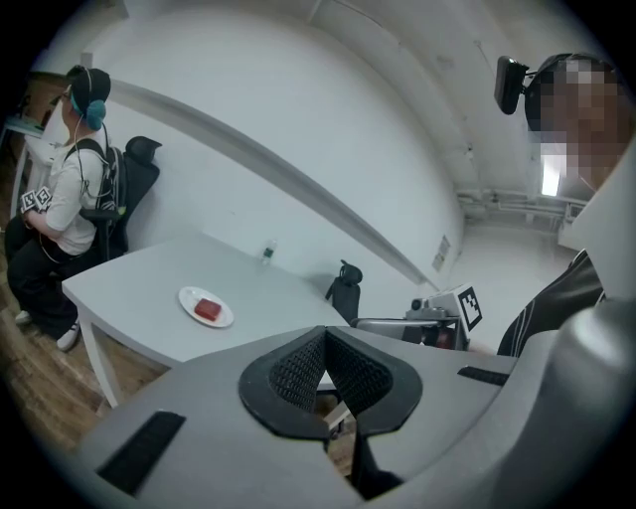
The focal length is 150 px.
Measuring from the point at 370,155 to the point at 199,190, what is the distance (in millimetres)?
1323

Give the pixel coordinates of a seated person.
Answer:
(71, 199)

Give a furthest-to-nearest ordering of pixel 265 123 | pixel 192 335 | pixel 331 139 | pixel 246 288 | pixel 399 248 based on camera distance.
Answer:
pixel 399 248, pixel 331 139, pixel 265 123, pixel 246 288, pixel 192 335

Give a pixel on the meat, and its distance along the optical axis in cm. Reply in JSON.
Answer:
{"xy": [209, 309], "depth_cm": 31.3}

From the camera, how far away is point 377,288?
1672 millimetres

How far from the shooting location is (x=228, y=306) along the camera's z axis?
39.9 cm

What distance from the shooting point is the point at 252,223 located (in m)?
1.010

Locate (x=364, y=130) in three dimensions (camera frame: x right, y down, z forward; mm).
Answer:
(369, -1026, 1010)

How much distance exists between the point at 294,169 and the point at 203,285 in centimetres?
88.4

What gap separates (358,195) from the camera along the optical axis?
112.7 cm

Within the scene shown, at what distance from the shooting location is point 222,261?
0.659 meters

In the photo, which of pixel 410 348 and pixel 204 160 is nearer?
pixel 410 348

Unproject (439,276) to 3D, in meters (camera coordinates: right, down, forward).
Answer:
(1.980, 0.370, 2.082)

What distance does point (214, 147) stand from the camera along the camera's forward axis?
771 mm

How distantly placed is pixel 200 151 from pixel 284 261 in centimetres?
102.0

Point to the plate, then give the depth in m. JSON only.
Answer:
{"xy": [189, 295], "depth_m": 0.322}

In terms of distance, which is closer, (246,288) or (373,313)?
(246,288)

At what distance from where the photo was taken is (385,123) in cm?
106.3

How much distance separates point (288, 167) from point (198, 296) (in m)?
0.955

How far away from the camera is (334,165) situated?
996 millimetres
